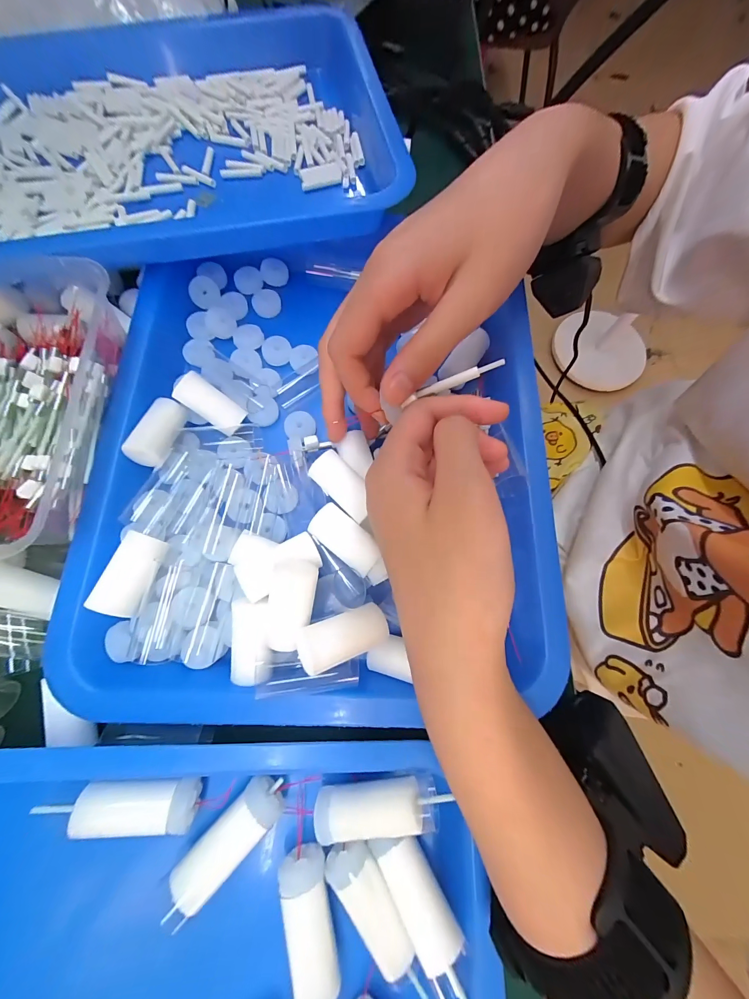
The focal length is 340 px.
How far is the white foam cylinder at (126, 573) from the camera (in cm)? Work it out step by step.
Endpoints: (149, 536), (106, 615)
Real span ≈ 4.7 cm
Span in the image = √((149 − 106)² + (615 − 536)²) = 90 px
Distance = focal length × real span / span in the image = 340 × 4.7 / 90 = 17.8 cm
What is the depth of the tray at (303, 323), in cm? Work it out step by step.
Endpoints: (46, 641), (567, 641)
Real span ≈ 31.8 cm
Span in the image = 567 − 46 = 521 px
Distance = focal length × real span / span in the image = 340 × 31.8 / 521 = 20.8 cm
